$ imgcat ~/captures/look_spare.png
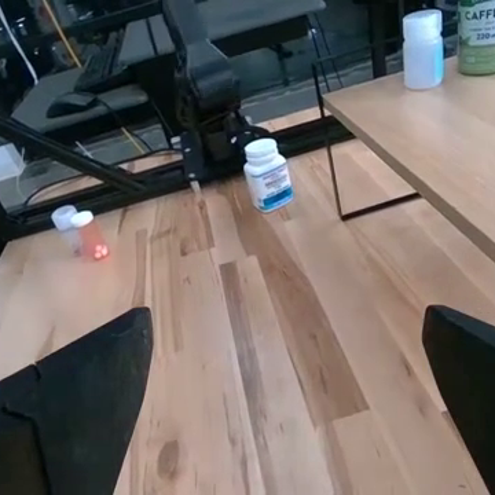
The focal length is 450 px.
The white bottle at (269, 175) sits 543 millimetres from the camera.
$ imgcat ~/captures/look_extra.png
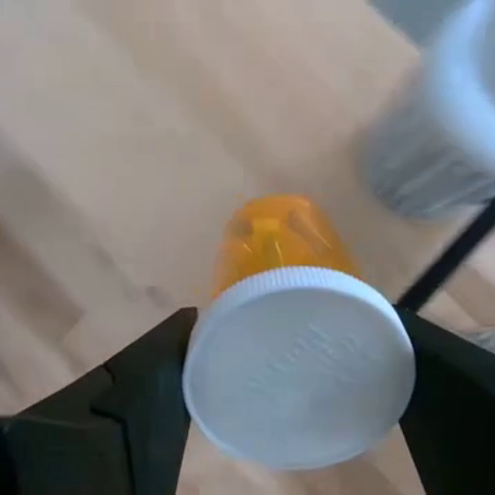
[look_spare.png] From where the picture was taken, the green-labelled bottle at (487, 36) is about 375 millimetres away.
